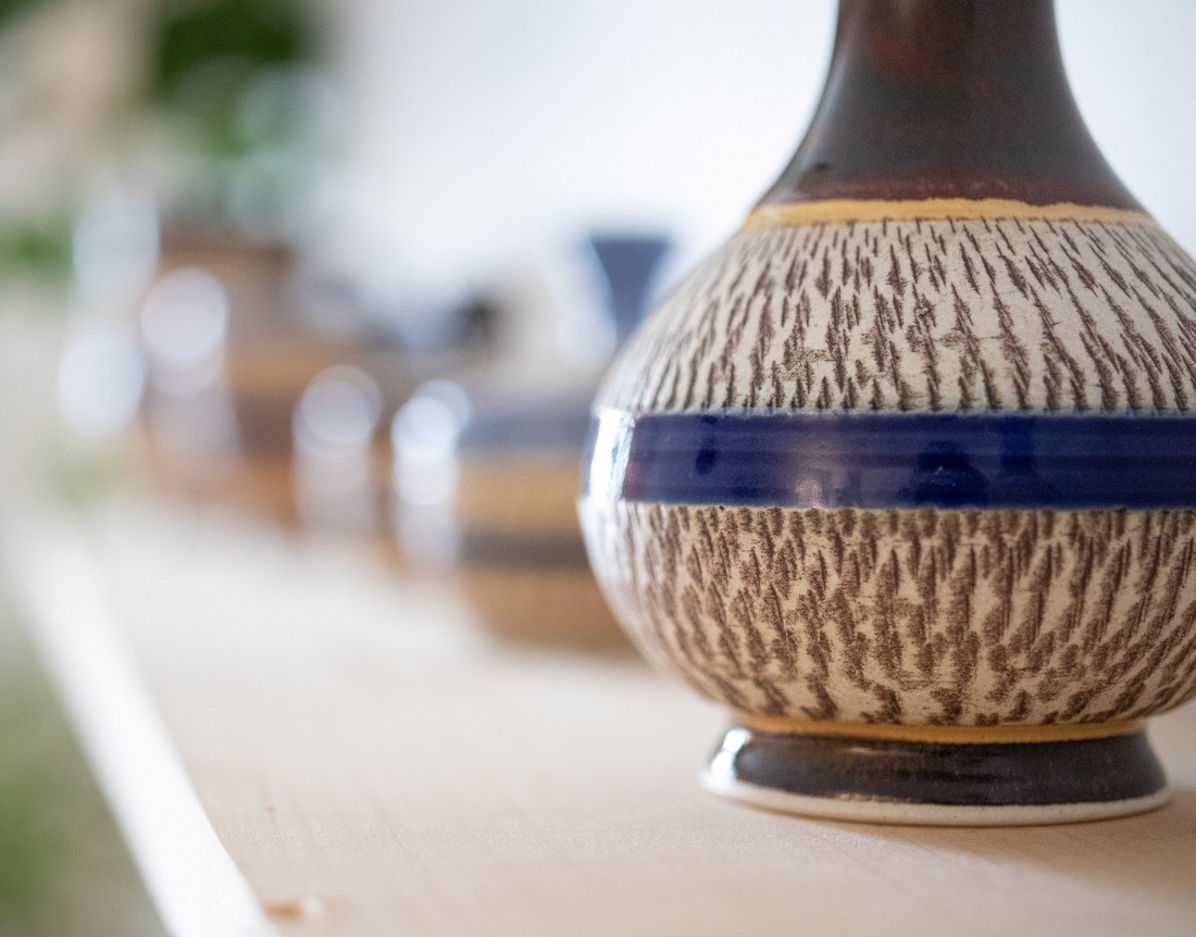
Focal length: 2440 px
> Estimate the physical length of the vase foot ring from the picture. Use a full sentence.
Physically, the vase foot ring is about 77 millimeters in length.
> What's the real length of the white glazed rim, longest dimension? Use a full sentence.
In real life, the white glazed rim is about 77 millimeters long.
> Can you estimate how far the vase foot ring located at (939,779) is from the white glazed rim located at (927,811)? Use a full sentence.
The actual distance between the white glazed rim located at (927,811) and the vase foot ring located at (939,779) is close to 6 millimeters.
